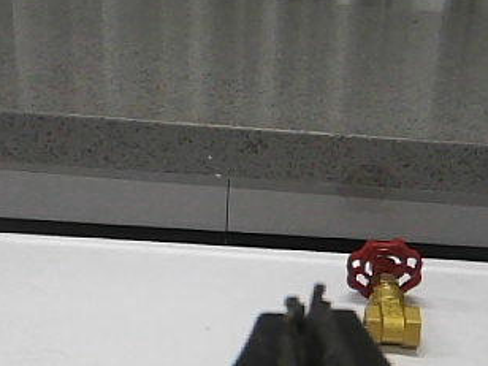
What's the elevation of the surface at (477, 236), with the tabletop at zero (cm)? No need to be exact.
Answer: ~2 centimeters.
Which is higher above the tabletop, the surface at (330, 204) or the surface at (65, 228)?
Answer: The surface at (330, 204).
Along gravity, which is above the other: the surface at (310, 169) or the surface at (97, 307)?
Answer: The surface at (310, 169).
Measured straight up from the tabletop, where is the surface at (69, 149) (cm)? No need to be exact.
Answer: ~7 centimeters.
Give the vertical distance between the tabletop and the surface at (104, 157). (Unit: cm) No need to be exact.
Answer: ~7 centimeters.
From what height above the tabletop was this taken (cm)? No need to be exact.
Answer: ~27 centimeters.
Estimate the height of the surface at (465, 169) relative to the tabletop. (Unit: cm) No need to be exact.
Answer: ~8 centimeters.
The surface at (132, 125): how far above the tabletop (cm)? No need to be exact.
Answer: ~9 centimeters.
